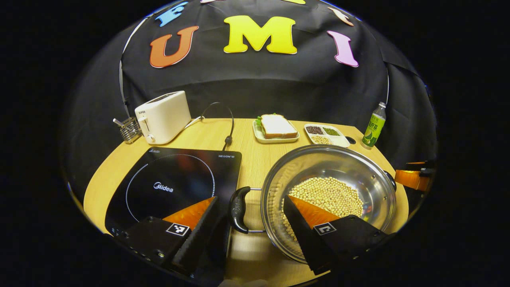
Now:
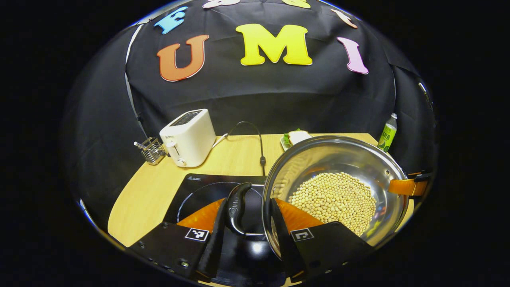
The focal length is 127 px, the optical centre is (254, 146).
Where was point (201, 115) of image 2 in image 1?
[176, 95]
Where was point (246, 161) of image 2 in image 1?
[212, 140]
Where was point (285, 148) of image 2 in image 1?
[256, 131]
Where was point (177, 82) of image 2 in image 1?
[163, 68]
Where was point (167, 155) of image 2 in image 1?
[142, 134]
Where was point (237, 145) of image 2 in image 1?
[209, 126]
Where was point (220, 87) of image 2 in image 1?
[202, 72]
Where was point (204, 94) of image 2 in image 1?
[186, 79]
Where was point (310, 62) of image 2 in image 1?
[294, 51]
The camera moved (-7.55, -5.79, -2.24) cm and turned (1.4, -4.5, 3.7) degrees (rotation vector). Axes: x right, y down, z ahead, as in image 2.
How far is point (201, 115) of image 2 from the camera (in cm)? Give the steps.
In image 1: (176, 95)
Lens distortion: too large to triangulate
Estimated depth ≈ 41.0 cm
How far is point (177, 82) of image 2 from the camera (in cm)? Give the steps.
In image 1: (163, 68)
Lens distortion: too large to triangulate
Estimated depth ≈ 47.9 cm
